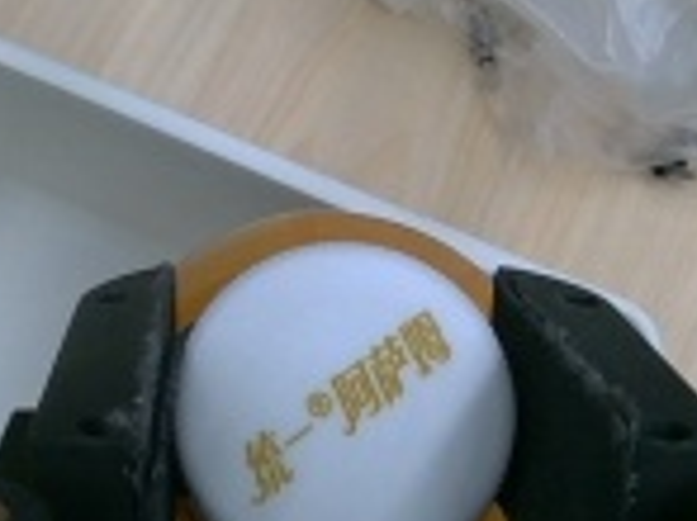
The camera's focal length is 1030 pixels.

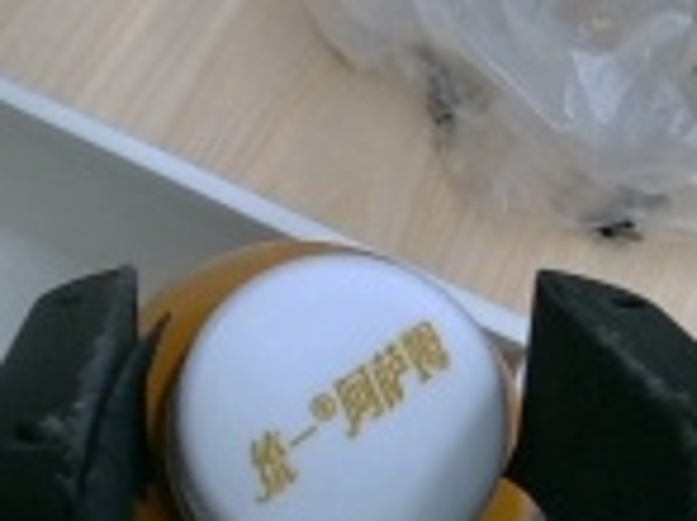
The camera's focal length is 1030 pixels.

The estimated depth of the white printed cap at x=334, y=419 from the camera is 0.087 meters.
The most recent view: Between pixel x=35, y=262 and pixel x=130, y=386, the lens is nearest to pixel x=130, y=386.
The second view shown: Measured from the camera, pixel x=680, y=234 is 0.282 meters away.
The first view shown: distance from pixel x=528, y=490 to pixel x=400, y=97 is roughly 0.193 meters
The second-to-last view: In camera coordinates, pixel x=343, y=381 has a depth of 0.087 meters.
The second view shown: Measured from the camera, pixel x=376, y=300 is 0.090 meters away.
